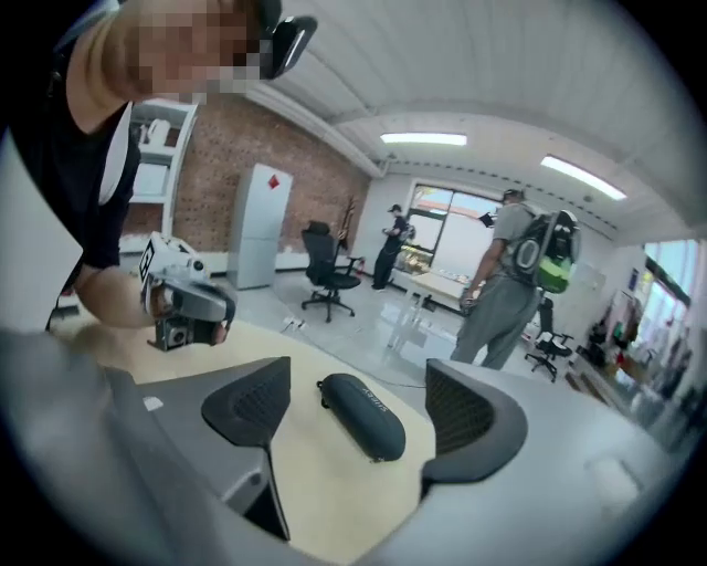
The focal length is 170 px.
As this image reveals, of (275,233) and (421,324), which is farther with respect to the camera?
(421,324)

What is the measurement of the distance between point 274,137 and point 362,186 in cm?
249.6

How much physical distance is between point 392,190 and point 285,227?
2772 millimetres

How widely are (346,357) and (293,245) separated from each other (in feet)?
7.929

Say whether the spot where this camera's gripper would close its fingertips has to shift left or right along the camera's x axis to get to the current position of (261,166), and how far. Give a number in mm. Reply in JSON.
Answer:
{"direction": "left", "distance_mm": 1058}

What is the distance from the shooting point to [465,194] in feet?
10.083

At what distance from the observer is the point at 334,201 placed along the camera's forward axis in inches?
135.97

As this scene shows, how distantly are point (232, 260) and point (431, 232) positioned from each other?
3971mm

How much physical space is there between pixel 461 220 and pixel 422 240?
39.62 inches

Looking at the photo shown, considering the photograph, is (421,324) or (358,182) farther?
(358,182)

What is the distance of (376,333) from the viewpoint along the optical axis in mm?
1954

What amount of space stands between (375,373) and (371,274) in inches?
127.65

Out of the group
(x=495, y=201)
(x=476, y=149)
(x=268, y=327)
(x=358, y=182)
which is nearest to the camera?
(x=268, y=327)

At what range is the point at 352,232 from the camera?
14.424 ft

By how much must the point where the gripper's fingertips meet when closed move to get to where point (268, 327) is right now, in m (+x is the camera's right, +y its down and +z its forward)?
(-0.858, 0.430, 1.439)

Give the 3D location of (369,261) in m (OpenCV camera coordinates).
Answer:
(0.395, -0.493, 4.407)

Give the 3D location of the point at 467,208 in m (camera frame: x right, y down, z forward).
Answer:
(2.498, -1.581, 3.114)

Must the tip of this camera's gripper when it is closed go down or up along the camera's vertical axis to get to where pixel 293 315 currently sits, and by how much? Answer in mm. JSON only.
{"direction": "down", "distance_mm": 365}

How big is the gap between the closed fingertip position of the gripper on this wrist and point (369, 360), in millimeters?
1543

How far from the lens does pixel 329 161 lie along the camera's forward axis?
9.546 ft

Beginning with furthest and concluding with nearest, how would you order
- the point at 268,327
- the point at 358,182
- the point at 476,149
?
the point at 358,182 > the point at 476,149 > the point at 268,327

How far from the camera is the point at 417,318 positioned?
2.587 metres

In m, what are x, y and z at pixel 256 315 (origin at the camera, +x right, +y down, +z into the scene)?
(-1.073, 0.392, 1.660)

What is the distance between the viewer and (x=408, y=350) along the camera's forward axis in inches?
68.26

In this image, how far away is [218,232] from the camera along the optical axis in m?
1.932

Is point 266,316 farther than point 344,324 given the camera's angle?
No

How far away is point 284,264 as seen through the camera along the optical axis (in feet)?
10.178
